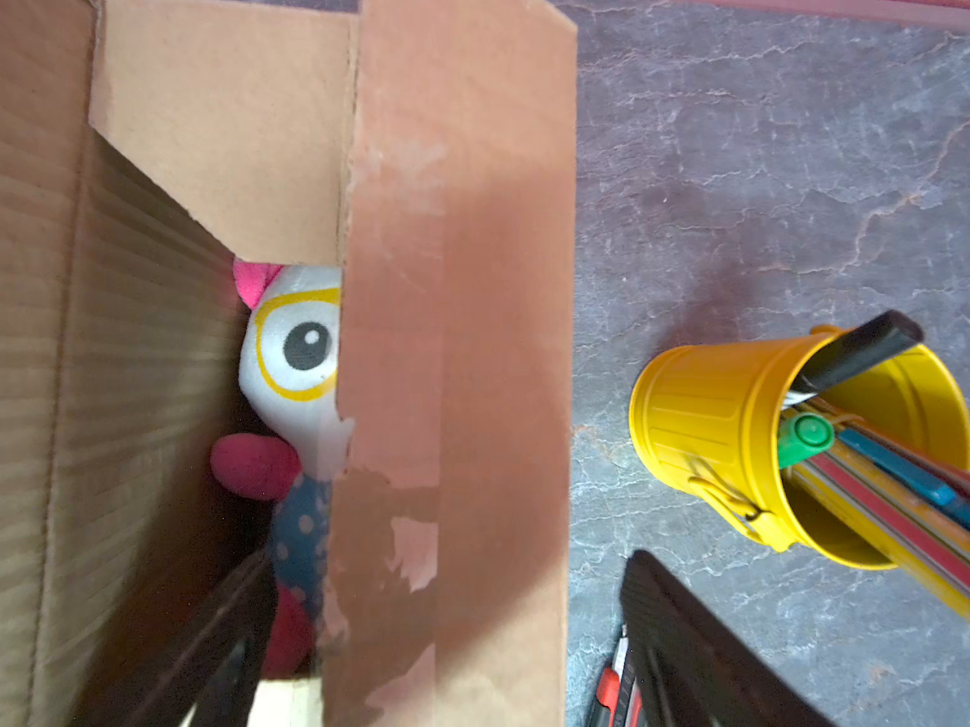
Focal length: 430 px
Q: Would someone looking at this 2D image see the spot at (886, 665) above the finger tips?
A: no
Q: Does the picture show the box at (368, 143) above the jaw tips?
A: yes
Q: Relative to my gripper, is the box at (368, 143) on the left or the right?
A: left
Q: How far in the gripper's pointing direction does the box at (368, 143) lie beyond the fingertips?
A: 3.3 cm
